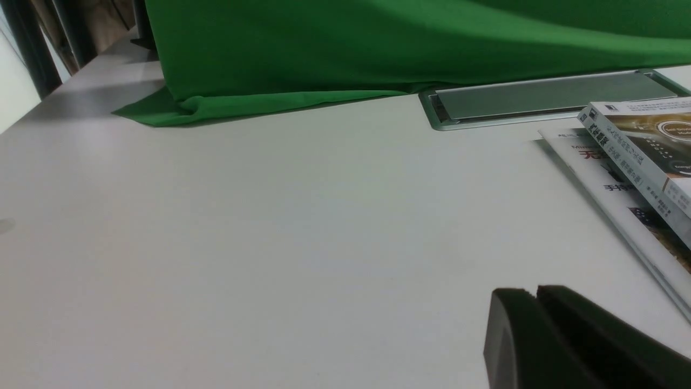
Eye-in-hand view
How far does the camera sit from the spot at [37, 26] (centimeters)? Reply in plain English.
Depth: 87.5 centimeters.

Give the depth of the spot at [31, 312] relative to the camera. Answer in centimeters. Reply in plain English.
Roughly 39.0 centimeters.

Please report the distance between the lens and the spot at [601, 287]. Answer in centimeters. Reply in plain English.
The spot at [601, 287] sits about 34.2 centimeters away.

the depth at the spot at [210, 283] (centimeters)? Reply in plain English.
I'd say 39.3 centimeters.

